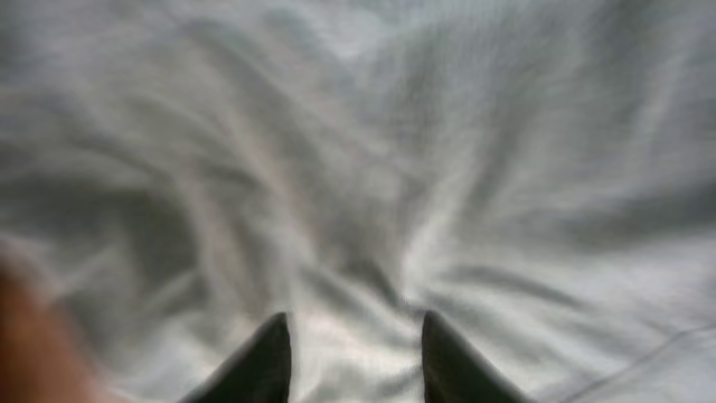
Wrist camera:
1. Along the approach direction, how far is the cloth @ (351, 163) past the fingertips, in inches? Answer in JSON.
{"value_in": 0.9}
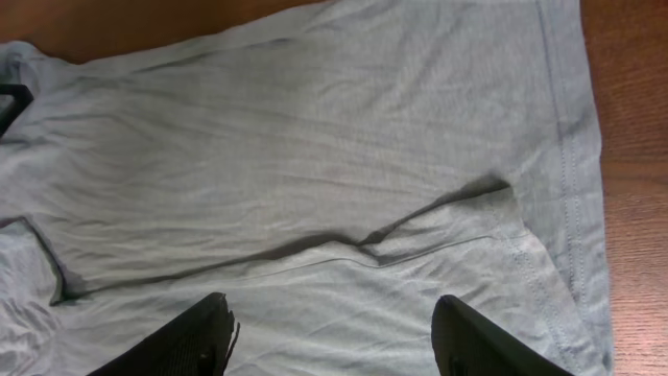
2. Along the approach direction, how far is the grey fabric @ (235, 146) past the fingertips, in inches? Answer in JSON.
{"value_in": 8.2}
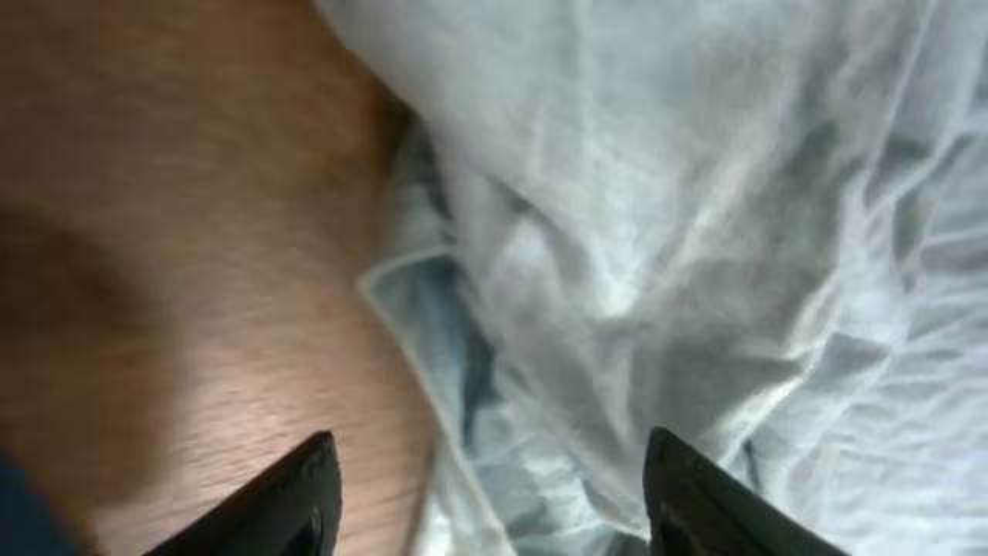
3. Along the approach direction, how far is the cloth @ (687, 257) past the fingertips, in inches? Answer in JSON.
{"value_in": 1.6}
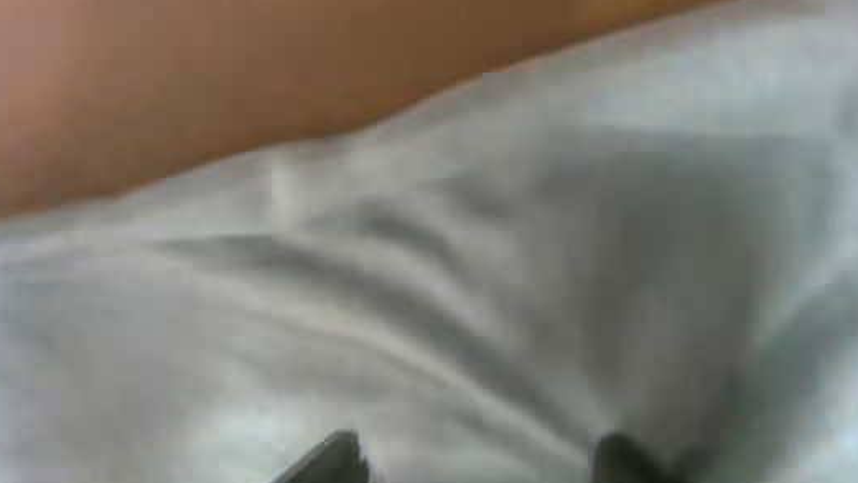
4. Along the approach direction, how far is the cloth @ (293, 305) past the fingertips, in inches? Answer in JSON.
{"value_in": 1.9}
